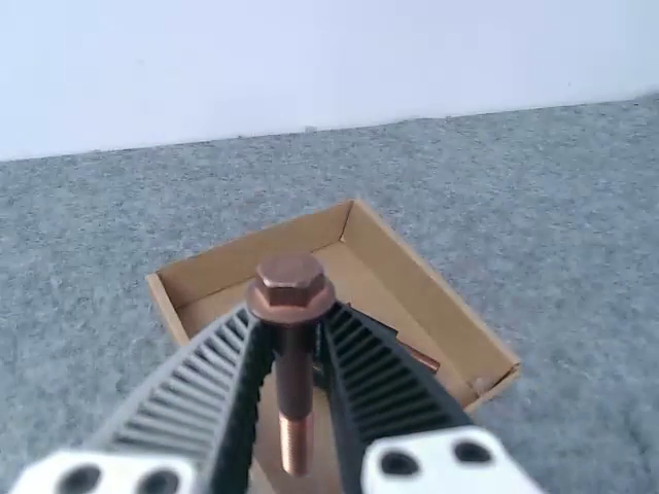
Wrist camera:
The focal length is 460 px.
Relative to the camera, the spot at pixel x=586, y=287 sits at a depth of 35.8 centimeters.
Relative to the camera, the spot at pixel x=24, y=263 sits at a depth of 31.3 centimeters.
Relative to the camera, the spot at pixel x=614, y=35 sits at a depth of 53.1 centimeters.
